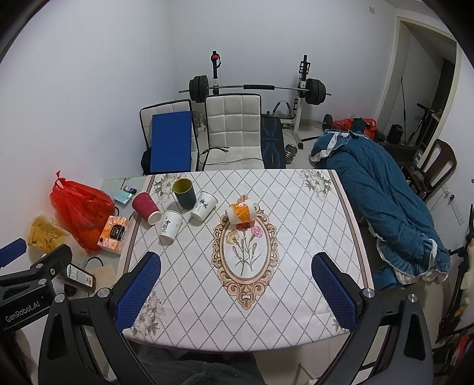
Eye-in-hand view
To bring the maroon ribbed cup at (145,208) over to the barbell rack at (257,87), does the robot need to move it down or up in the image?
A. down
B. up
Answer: B
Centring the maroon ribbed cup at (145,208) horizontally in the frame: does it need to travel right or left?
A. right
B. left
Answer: A
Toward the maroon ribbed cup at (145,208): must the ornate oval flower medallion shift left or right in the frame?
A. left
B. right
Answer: A
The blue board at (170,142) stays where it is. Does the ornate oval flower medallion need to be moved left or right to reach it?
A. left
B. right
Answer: A
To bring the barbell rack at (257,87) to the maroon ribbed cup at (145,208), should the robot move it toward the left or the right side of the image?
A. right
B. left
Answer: B
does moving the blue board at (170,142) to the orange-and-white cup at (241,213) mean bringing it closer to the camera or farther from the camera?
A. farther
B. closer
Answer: B
